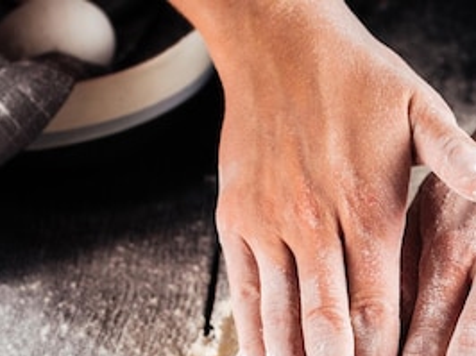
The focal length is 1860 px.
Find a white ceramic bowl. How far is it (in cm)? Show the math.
Position in the image: (129, 95)
Opposite edges: (29, 147), (210, 56)
Size in pixels = √((210 − 29)² + (147 − 56)²) = 203 px
Actual size ≈ 11.7 cm
Depth = focal length × actual size ÷ size in pixels = 1860 × 11.7 ÷ 203 = 107.2 cm
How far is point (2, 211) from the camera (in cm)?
108.2
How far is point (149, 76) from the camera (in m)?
1.073
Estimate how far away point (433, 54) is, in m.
1.196
